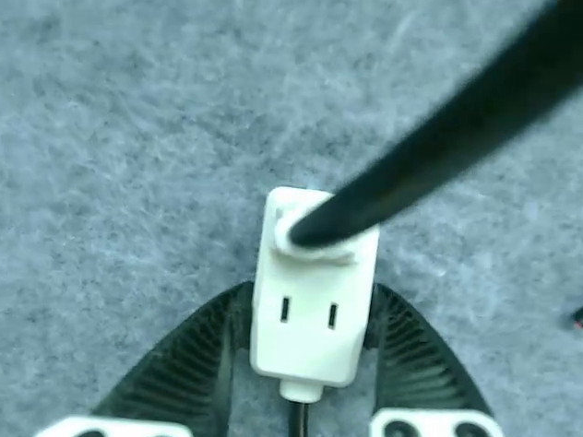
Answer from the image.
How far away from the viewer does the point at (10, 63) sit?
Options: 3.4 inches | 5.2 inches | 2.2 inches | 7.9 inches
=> 5.2 inches
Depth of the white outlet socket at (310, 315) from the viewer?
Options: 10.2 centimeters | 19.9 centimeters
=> 10.2 centimeters
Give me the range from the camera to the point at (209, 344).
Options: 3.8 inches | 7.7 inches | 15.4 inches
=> 3.8 inches
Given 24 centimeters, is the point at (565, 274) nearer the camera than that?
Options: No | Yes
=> Yes
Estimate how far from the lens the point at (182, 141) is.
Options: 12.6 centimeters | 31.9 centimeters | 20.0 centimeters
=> 12.6 centimeters
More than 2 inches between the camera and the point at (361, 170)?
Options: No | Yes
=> Yes
